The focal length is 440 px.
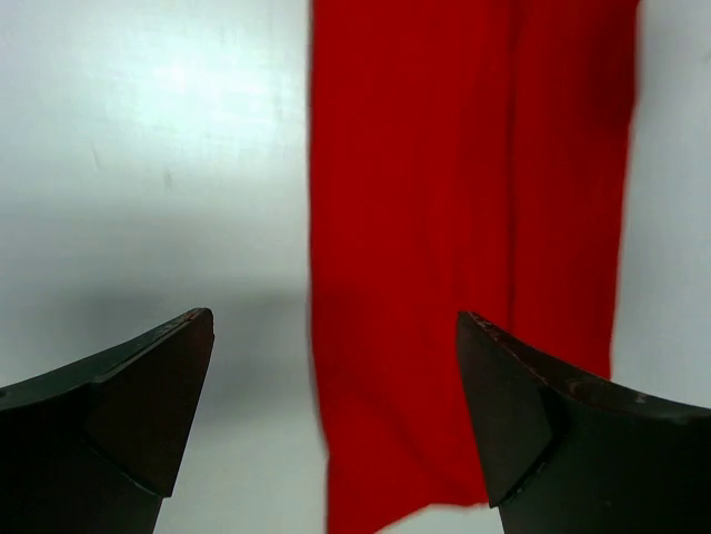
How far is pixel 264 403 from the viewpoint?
25.3 cm

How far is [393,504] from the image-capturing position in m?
0.300

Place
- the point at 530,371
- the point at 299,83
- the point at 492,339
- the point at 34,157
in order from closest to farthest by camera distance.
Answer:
the point at 530,371, the point at 492,339, the point at 34,157, the point at 299,83

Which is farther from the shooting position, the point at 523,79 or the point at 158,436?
the point at 523,79

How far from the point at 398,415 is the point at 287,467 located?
7.8cm

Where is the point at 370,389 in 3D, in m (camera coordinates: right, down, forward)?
(0.015, 0.074, 0.274)

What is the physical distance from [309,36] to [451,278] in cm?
16.2

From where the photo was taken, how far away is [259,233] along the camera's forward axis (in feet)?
0.751

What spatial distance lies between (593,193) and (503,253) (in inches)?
3.16

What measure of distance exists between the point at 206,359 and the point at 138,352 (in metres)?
0.044

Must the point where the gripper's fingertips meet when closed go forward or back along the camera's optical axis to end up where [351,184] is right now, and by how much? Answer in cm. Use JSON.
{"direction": "forward", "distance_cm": 8.7}

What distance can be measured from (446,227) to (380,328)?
0.074 metres

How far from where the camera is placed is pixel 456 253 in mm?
276

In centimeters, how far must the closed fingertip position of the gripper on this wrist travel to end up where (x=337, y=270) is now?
10.1

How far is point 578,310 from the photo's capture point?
1.092 ft

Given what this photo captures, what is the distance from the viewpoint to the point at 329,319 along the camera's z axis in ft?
0.832

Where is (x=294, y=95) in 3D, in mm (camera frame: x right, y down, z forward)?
(-26, -89, 219)

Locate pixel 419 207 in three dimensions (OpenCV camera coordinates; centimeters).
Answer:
(4.2, -3.7, 25.4)

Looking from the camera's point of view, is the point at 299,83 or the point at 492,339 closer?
the point at 492,339

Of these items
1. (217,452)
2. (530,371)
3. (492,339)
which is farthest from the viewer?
(217,452)

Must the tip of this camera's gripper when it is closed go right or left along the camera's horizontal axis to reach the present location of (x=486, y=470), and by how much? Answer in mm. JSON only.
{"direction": "right", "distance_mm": 43}

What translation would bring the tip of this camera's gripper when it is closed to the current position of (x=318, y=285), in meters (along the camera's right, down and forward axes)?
(-0.011, -0.009, 0.097)

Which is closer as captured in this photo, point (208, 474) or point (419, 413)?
point (208, 474)

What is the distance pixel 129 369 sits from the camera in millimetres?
96

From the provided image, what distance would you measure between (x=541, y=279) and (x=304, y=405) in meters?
0.186

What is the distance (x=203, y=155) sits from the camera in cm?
21.0

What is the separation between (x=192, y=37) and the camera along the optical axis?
0.196m
